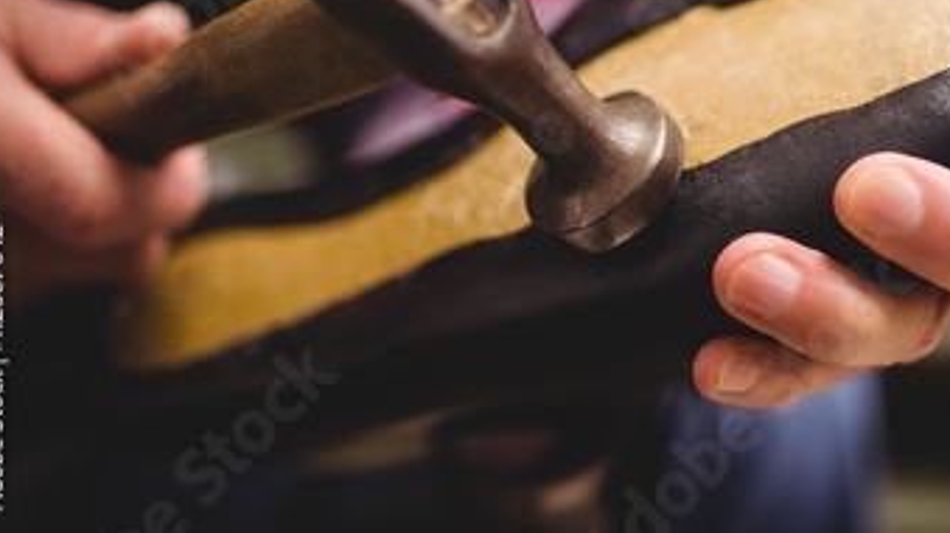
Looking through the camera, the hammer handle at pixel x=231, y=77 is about 14.3 in away.
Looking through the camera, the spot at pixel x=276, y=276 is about 17.3 in away.
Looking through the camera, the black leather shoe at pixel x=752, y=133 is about 15.1 in away.
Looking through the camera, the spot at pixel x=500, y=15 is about 12.8 in away.
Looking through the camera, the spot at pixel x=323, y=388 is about 16.3 in away.
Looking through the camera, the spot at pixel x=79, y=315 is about 18.0 in away.
